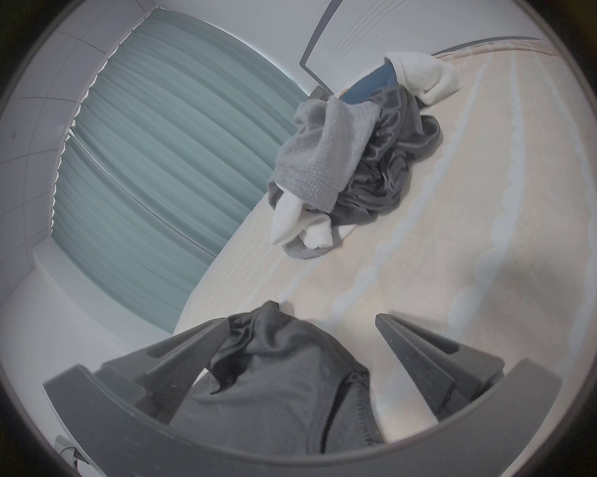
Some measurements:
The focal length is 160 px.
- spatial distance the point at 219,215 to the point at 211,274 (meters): 0.712
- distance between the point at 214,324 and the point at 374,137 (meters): 0.210
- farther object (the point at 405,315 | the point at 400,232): point at 400,232
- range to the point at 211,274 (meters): 0.840
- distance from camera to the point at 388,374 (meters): 0.072
